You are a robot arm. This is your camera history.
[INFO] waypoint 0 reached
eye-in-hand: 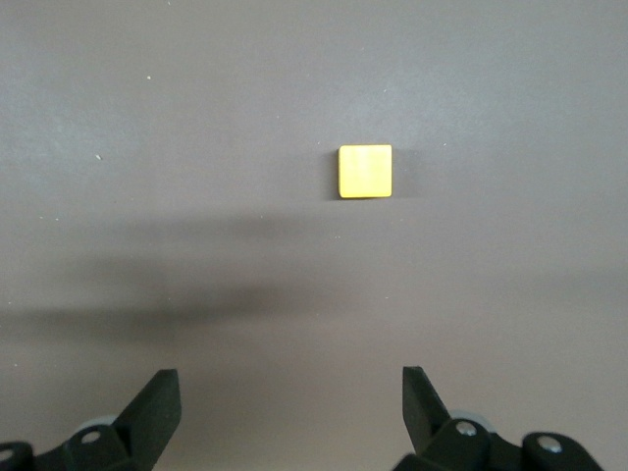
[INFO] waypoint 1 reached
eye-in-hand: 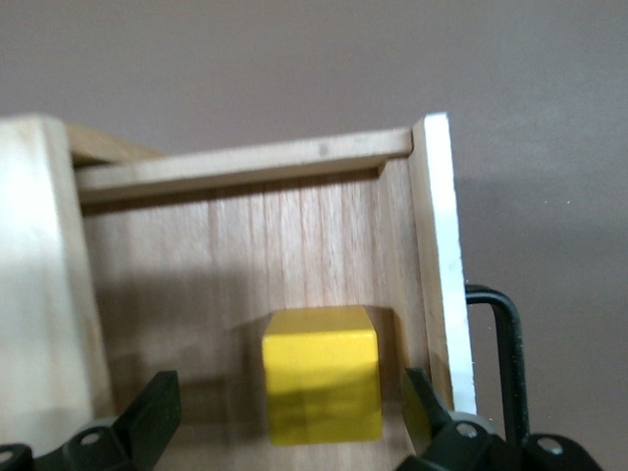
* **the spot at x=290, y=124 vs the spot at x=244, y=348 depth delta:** 4.7 inches
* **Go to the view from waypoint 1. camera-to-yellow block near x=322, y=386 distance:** 6.0 inches
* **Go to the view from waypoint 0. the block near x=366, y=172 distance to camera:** 14.2 inches
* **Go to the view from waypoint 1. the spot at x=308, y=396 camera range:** 6.0 inches
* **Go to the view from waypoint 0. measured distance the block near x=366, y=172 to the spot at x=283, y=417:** 12.3 inches
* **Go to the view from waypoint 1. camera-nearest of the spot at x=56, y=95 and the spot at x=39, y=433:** The spot at x=39, y=433
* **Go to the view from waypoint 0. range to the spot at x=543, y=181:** 15.8 inches
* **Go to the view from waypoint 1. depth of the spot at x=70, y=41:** 13.3 inches
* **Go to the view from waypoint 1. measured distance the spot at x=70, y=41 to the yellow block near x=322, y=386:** 14.8 inches
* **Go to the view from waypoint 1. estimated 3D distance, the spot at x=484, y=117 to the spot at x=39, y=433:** 13.6 inches
